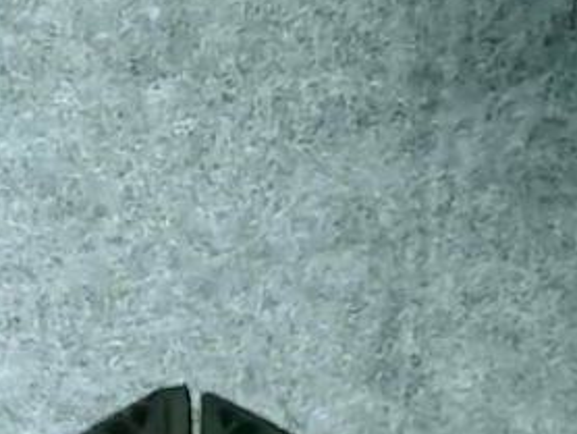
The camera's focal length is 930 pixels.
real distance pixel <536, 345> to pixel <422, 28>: 74 millimetres
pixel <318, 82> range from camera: 209 millimetres
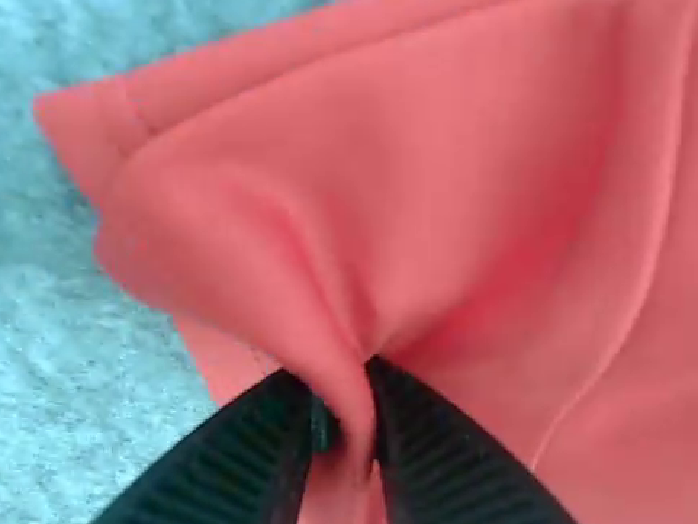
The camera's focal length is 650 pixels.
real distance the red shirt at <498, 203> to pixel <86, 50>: 62 millimetres
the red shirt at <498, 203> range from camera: 95 millimetres
